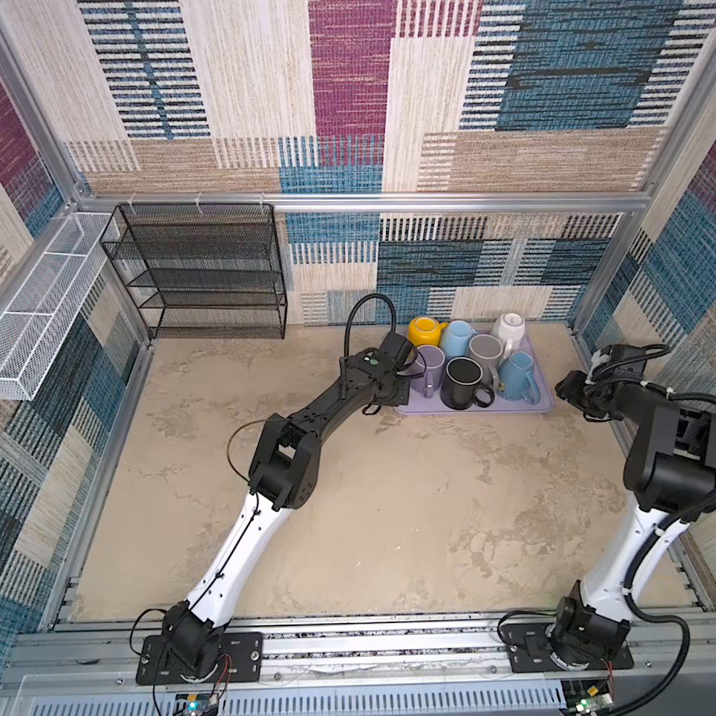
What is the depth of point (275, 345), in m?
1.199
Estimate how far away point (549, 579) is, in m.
0.827
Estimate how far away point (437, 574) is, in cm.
83.4
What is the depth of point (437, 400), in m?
1.081
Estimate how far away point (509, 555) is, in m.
0.857
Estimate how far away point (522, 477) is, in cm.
95.7
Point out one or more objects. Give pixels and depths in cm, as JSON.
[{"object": "grey ceramic mug", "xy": [487, 349], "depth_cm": 103.9}, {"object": "lavender plastic tray", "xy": [416, 404], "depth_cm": 107.9}, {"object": "blue floral dotted mug", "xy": [517, 382], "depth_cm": 103.1}, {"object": "lavender ceramic mug", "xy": [427, 383], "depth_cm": 103.3}, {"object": "black ceramic mug", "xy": [461, 382], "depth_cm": 98.8}, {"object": "white ceramic mug", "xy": [511, 324], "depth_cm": 108.9}]
